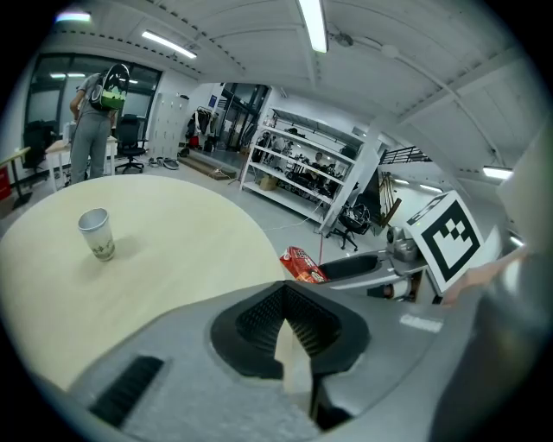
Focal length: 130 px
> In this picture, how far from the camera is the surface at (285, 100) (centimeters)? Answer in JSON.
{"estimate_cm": 612.4}
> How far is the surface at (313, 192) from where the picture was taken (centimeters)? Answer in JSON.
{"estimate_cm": 242.2}
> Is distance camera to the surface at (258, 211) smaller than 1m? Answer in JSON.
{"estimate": false}
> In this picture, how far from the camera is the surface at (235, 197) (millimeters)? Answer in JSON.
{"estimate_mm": 2455}
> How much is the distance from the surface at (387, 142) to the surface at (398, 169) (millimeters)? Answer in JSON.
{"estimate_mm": 3172}
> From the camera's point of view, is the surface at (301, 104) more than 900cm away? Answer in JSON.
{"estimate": false}
